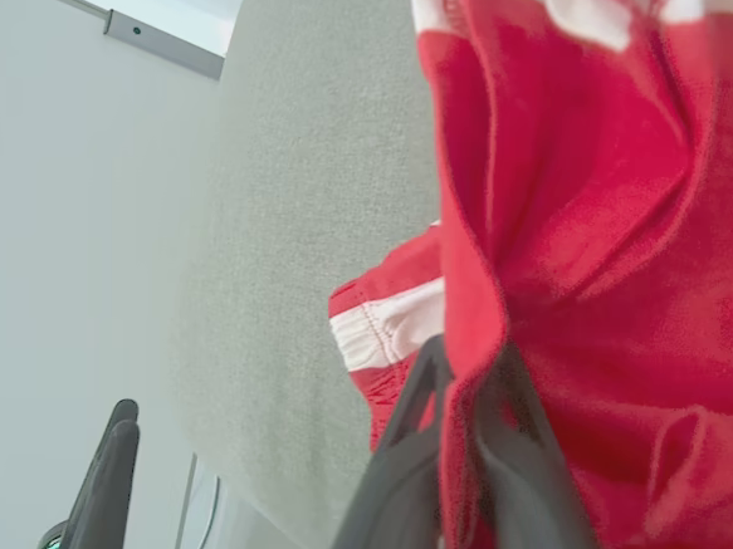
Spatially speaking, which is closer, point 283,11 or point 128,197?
point 283,11

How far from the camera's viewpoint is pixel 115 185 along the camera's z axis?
1.108 meters

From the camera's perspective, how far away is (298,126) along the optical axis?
0.422m

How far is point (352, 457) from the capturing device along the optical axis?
0.976 ft

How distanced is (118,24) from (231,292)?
0.866 meters

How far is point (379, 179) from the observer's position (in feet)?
1.053

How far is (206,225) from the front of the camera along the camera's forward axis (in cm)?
53.4

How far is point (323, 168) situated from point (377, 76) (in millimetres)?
62

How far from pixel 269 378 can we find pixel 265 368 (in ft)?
0.033

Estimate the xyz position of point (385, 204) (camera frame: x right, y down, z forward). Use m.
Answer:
(0.010, -0.034, 0.311)

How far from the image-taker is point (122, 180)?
3.661ft

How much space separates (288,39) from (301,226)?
175 mm

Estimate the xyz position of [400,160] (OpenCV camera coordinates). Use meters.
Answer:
(0.017, -0.055, 0.308)

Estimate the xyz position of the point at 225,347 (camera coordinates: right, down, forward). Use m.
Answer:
(-0.095, 0.051, 0.447)

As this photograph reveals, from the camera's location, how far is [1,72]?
1046 mm

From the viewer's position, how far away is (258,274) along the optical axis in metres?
0.422

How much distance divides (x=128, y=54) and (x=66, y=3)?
116mm

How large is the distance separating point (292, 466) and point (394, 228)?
14.7 centimetres

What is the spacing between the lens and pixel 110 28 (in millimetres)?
1166
